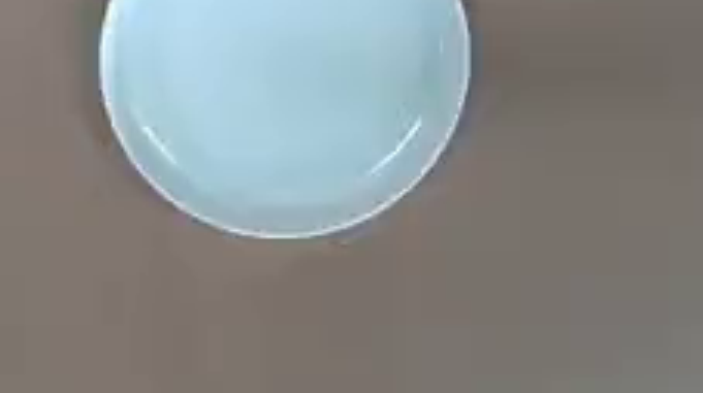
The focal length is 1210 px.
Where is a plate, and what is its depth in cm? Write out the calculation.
Position in the image: (286, 26)
Edge pixels: (100, 58), (469, 58)
Apparent size = 469 - 100 = 369 px
Real size ≈ 18.6 cm
Distance from the camera = focal length × real size / apparent size = 1210 × 18.6 / 369 = 61.0 cm
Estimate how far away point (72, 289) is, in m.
0.652
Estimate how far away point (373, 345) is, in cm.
65.6
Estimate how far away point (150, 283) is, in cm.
65.1
